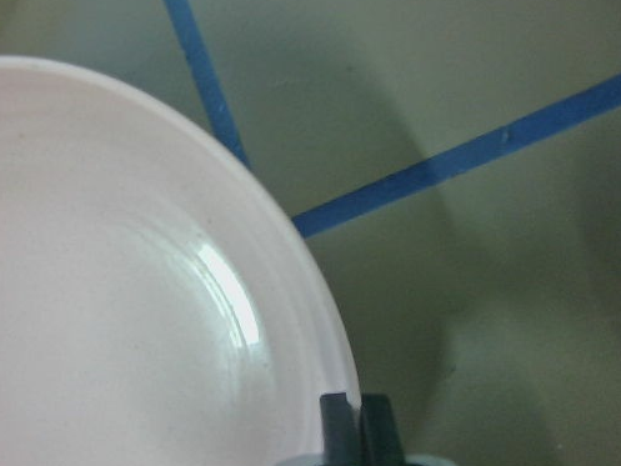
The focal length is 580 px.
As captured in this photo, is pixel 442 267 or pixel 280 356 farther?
pixel 442 267

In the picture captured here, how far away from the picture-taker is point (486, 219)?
0.213 m

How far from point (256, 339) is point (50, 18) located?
184 mm

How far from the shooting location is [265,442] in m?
0.177

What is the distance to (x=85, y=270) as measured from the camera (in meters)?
0.182

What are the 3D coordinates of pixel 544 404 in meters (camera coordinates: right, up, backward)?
(0.085, -0.063, -0.213)

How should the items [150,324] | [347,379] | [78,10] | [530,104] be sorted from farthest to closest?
[78,10], [530,104], [150,324], [347,379]

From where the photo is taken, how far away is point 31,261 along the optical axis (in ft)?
0.605

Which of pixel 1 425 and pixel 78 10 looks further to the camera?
pixel 78 10

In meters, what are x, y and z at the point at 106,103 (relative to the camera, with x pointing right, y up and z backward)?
(-0.055, 0.035, -0.155)

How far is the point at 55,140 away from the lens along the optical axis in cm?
16.7

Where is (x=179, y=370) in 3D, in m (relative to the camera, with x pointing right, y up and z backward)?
(-0.041, -0.043, -0.182)

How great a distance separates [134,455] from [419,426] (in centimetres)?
10.6

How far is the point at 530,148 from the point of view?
0.678 ft

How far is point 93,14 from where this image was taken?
0.828 ft

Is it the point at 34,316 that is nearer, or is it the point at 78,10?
the point at 34,316

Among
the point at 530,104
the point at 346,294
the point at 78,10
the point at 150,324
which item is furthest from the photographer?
the point at 78,10

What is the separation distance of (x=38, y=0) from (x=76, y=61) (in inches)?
1.37

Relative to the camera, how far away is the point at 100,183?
0.172 meters

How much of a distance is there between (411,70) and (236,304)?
0.110 meters

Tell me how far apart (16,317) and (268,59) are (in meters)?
0.132

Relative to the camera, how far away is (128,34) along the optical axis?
24.8 cm

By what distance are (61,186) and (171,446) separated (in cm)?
8.9
